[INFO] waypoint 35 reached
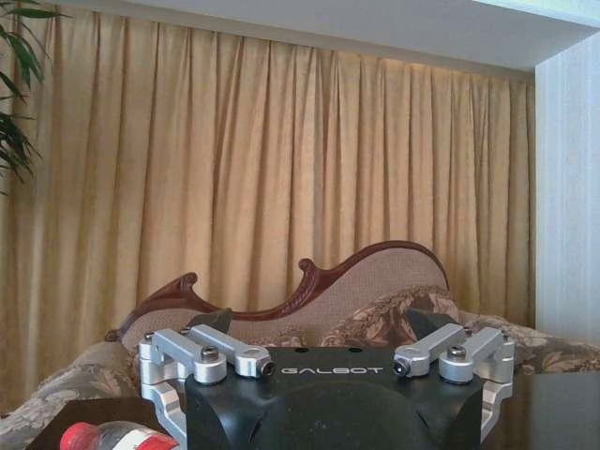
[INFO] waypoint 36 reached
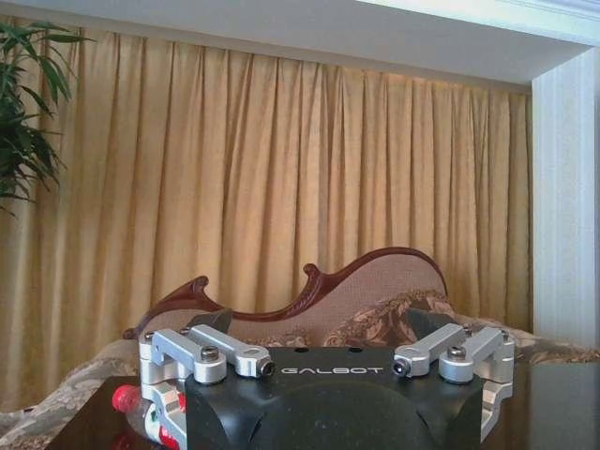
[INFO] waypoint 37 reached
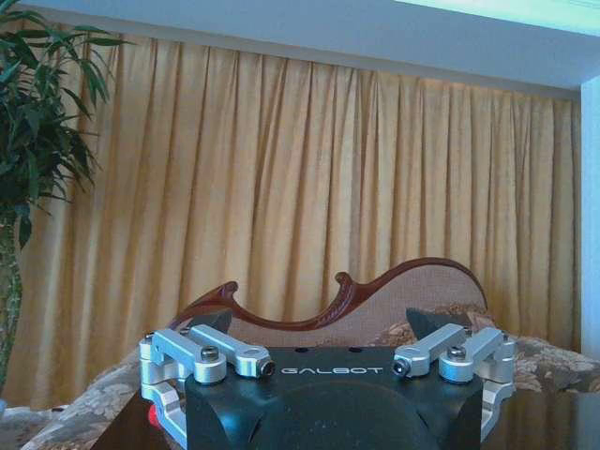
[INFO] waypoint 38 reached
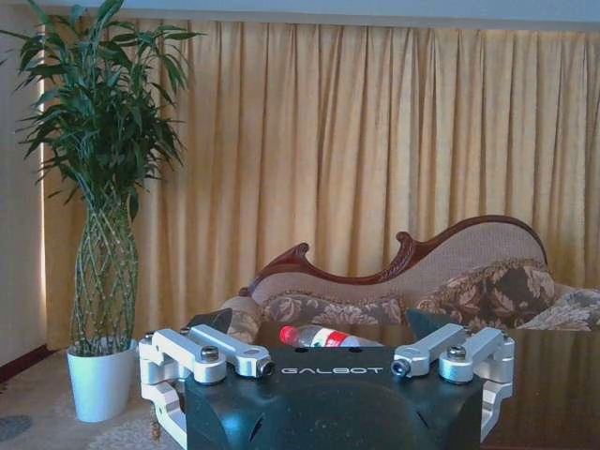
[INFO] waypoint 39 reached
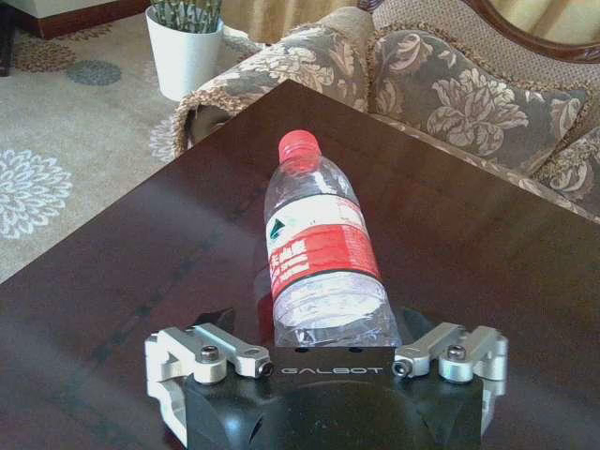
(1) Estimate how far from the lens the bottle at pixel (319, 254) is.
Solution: 19 cm
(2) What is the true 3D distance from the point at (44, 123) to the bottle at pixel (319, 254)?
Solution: 166 cm
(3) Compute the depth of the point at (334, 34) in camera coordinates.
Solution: 113 cm
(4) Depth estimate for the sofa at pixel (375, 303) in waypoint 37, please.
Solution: 184 cm
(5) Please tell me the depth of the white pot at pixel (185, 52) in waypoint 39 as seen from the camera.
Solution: 158 cm
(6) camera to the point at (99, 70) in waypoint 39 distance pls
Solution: 176 cm
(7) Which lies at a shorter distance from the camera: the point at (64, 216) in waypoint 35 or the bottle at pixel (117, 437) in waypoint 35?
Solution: The bottle at pixel (117, 437) in waypoint 35
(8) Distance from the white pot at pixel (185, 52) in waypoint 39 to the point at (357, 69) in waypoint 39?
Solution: 85 cm
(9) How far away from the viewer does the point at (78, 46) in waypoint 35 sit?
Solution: 207 cm
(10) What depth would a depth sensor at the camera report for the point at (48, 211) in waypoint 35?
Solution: 201 cm
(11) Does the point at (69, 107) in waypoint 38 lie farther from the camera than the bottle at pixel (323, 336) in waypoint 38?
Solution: Yes
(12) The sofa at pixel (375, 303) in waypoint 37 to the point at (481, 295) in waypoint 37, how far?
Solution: 58 cm
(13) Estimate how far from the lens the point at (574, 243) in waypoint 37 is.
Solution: 263 cm
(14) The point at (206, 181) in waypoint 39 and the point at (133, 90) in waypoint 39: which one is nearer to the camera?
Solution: The point at (206, 181) in waypoint 39
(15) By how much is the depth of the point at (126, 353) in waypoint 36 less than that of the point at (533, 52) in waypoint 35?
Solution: 70 cm
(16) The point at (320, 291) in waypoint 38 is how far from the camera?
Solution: 194 cm
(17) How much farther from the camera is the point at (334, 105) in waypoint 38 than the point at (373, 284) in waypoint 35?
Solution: 69 cm
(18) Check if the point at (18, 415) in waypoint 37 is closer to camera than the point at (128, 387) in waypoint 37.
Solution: No
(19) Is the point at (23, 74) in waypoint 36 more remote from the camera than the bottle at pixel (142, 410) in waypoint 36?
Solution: Yes
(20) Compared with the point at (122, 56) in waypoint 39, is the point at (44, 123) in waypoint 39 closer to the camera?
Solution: Yes
